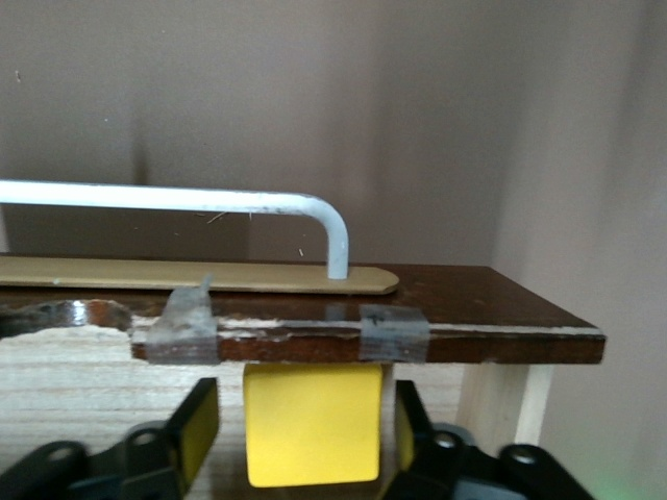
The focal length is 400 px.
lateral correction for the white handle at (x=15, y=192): 10.1 centimetres left
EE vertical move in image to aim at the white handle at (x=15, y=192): Up
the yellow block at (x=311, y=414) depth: 14.4 centimetres
